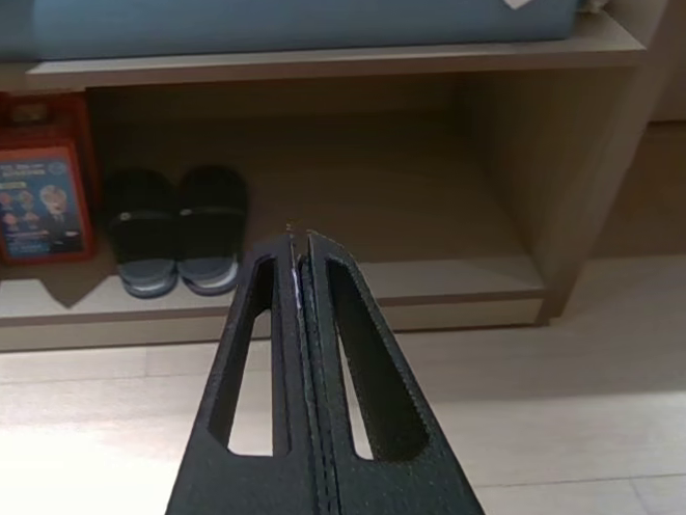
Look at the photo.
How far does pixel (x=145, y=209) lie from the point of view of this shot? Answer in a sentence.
The distance from the camera to pixel (x=145, y=209) is 996 mm.
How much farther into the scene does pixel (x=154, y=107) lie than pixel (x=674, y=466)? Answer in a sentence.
With pixel (x=674, y=466) set to zero depth, pixel (x=154, y=107) sits at 346 mm.
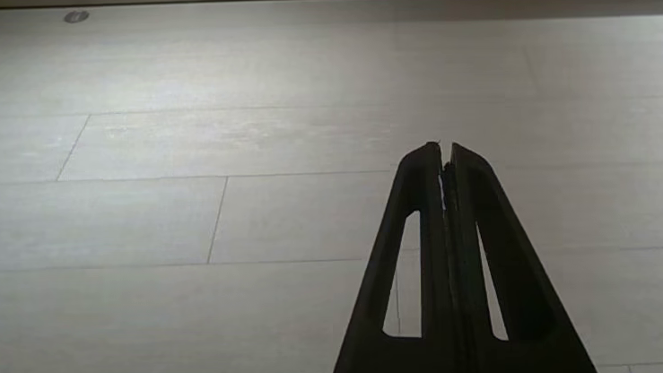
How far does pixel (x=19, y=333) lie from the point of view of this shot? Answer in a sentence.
The distance from the camera to pixel (x=19, y=333) is 895 mm.
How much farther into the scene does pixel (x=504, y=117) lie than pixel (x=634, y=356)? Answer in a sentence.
With pixel (x=634, y=356) set to zero depth, pixel (x=504, y=117) sits at 378 mm.
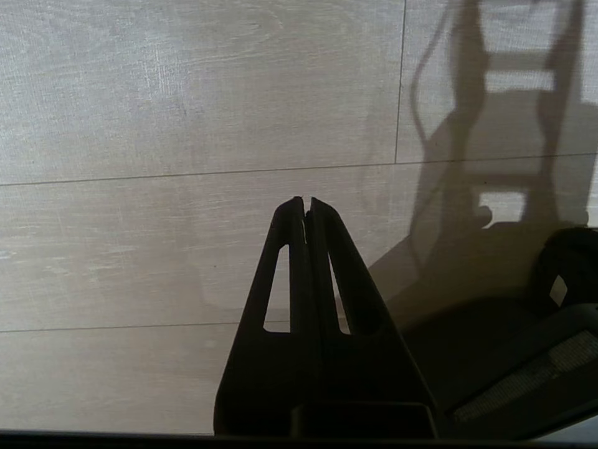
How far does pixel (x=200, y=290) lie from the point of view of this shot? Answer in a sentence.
The distance from the camera to pixel (x=200, y=290) is 488 mm.
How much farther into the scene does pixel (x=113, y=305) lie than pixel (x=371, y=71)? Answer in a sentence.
With pixel (x=371, y=71) set to zero depth, pixel (x=113, y=305) sits at 91 mm.
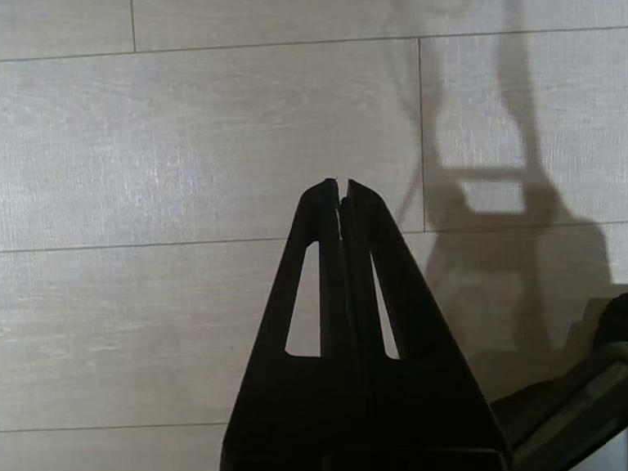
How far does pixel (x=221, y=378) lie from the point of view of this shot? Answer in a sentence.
The distance from the camera to pixel (x=221, y=378) is 566 mm.
